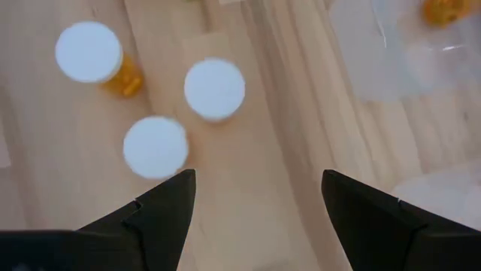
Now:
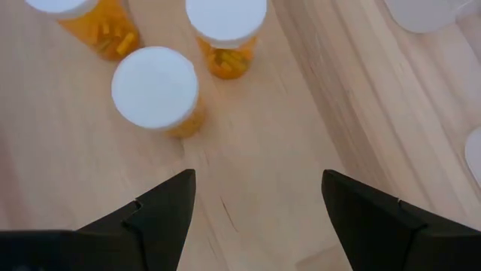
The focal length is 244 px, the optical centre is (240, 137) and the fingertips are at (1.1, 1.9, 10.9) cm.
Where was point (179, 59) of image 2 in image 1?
[175, 127]
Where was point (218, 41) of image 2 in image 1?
[205, 117]
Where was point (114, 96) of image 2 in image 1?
[125, 153]
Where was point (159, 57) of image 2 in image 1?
[159, 127]
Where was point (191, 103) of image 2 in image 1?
[182, 162]
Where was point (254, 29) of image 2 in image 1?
[234, 111]
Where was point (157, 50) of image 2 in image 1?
[158, 119]
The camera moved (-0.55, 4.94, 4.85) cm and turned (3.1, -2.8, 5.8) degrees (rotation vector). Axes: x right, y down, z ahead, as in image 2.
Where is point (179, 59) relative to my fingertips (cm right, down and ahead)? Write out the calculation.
Match in image 1: (175, 127)
Lens distortion: small
Without the rotation = (175, 127) rotated by (-3.1, 2.8, -5.8) degrees = (188, 146)
Disparity in y = 146 - 59 = 87 px
Pixels from centre = 146 - 137 = 9 px
Depth = (focal length * move down - pixels from centre * move ahead) / disparity = (244 * 4.94 - 9 * 4.85) / 87 = (1205.36 - 43.65) / 87 = 1161.71 / 87 = 13.4 cm
Right of the camera = (x - centre x) * depth / focal length = (179 - 240) * 13.4 / 244 = -3.4 cm
Down from the camera = (y - centre y) * depth / focal length = (59 - 137) * 13.4 / 244 = -4.3 cm
Offset = (right, down, depth) - fingertips = (-3.4, -4.3, 13.4) - (1.1, 1.9, 10.9) = (-4.5, -6.2, 2.5) cm
Between the fingers? no
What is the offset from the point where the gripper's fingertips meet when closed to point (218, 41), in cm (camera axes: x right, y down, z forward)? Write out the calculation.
Match in image 1: (205, 117)
Lens distortion: small
Without the rotation = (205, 117) rotated by (-3.1, 2.8, -5.8) degrees = (216, 133)
Disparity in y = 133 - 41 = 92 px
Pixels from centre = 133 - 137 = -4 px
Depth = (focal length * move down - pixels from centre * move ahead) / disparity = (244 * 4.94 - (-4) * 4.85) / 92 = (1205.36 - (-19.4)) / 92 = 1224.76 / 92 = 13.3 cm
Right of the camera = (x - centre x) * depth / focal length = (218 - 240) * 13.3 / 244 = -1.2 cm
Down from the camera = (y - centre y) * depth / focal length = (41 - 137) * 13.3 / 244 = -5.2 cm
Offset = (right, down, depth) - fingertips = (-1.2, -5.2, 13.3) - (1.1, 1.9, 10.9) = (-2.3, -7.1, 2.4) cm
Between the fingers? no
